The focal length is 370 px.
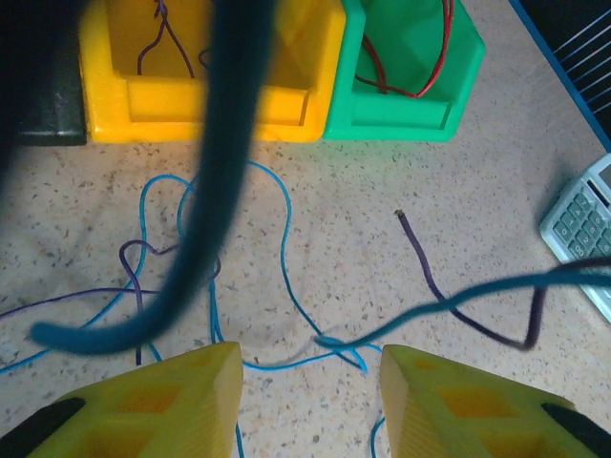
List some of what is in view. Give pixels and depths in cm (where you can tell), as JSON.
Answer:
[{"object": "green bin", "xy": [401, 119], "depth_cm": 24.3}, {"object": "red wire", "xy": [382, 81]}, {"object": "purple wire", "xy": [427, 277]}]

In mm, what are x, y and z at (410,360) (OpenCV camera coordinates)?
(23, 28, 80)

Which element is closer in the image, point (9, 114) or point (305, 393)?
point (9, 114)

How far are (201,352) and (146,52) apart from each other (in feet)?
0.643

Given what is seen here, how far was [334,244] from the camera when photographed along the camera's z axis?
0.752 ft

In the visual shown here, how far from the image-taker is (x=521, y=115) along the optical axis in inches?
16.31

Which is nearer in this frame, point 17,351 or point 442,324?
point 17,351

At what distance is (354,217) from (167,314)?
130 mm

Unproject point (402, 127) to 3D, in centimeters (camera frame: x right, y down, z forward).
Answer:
(6.4, -6.7, 24.4)

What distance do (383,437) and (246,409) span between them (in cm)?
7.6

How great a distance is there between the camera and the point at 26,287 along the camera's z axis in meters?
0.150

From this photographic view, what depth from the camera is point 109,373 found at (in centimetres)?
15.2

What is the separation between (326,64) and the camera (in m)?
0.194

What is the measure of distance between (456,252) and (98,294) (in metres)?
0.235

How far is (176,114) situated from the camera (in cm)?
16.8

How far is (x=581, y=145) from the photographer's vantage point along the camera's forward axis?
45.9 cm

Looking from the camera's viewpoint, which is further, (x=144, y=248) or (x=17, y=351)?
(x=144, y=248)

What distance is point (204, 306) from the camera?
180 millimetres
